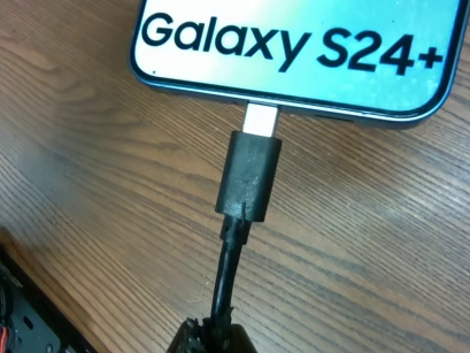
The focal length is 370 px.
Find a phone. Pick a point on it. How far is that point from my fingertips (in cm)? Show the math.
Where the fingertips would meet: at (220, 342), depth: about 9.5 cm
Phone: at (348, 59), depth: about 8.3 cm
Ahead = object depth - fingertip depth = 8.3 - 9.5 = -1.2 cm
Right of the fingertips: about 2.9 cm
Down from the fingertips: about -6.7 cm
Straight-line distance = sqrt(ahead^2 + right^2 + down^2) = sqrt((-1.2)^2 + 2.9^2 + (-6.7)^2) = 7.4 cm
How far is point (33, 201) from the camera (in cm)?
39.8
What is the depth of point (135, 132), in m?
0.34
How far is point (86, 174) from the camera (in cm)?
36.7
